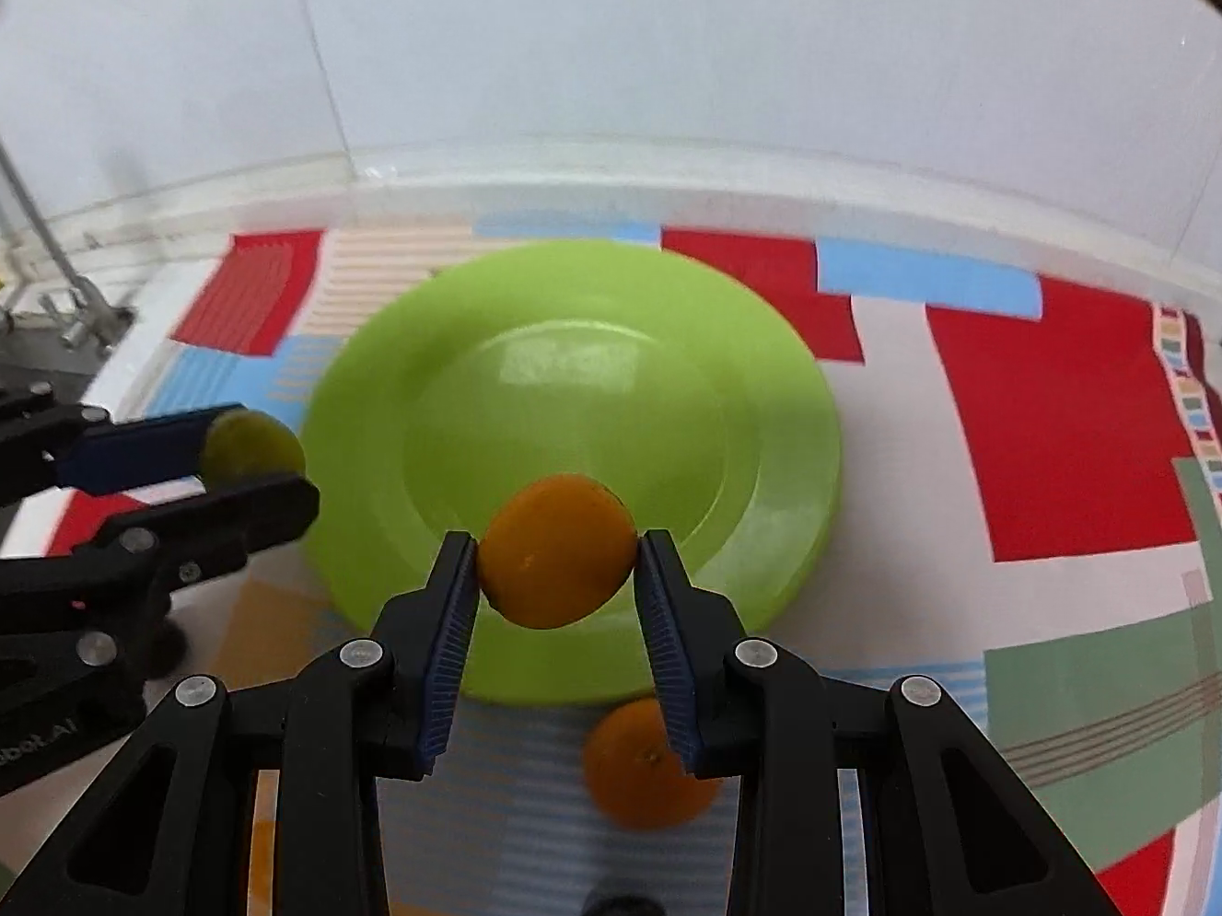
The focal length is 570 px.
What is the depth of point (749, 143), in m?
0.265
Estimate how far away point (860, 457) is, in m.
0.213
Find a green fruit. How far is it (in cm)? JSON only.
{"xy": [249, 444], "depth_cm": 13.6}
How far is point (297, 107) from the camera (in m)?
0.284
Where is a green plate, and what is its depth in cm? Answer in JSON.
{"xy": [637, 369], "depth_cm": 24.6}
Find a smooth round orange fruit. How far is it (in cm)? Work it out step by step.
Pixel: (555, 551)
Edges: (497, 610), (613, 494)
Apparent size = sqrt((613 - 497)**2 + (610 - 494)**2) = 164 px
Real size ~ 3.3 cm
Distance = focal length * real size / apparent size = 570 * 3.3 / 164 = 11.5 cm
